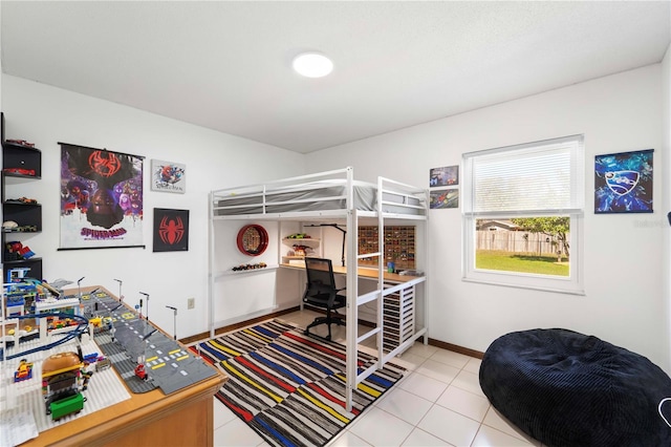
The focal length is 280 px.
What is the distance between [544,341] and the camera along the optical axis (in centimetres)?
224

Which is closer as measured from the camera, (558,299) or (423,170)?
(558,299)

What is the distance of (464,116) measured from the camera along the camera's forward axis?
295 centimetres

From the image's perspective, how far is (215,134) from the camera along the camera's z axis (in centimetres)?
349

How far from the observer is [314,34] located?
5.71 ft

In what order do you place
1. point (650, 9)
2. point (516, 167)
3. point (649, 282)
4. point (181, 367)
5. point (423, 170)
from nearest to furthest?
point (181, 367)
point (650, 9)
point (649, 282)
point (516, 167)
point (423, 170)

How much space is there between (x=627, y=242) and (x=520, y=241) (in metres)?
0.74

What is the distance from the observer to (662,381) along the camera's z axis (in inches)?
65.6

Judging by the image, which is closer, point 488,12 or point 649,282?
point 488,12

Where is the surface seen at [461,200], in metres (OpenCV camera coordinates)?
(1.35, -0.24, 2.98)

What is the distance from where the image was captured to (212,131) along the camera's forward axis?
11.3 feet

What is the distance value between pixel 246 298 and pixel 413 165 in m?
2.77

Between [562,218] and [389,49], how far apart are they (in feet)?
6.98

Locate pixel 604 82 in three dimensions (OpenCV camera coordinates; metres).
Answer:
(2.17, -1.14, 2.25)

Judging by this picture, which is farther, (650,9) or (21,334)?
(650,9)

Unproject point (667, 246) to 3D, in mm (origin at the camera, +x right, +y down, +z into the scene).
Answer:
(2311, 157, 1947)

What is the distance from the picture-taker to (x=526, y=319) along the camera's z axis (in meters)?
2.60

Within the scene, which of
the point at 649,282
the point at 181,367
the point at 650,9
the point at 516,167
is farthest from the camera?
the point at 516,167

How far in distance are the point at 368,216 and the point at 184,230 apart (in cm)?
218

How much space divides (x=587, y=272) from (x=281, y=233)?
11.4 ft

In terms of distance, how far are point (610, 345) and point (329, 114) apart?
3.08 metres

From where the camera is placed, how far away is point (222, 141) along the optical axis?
356 centimetres

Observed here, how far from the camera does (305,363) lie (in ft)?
9.02
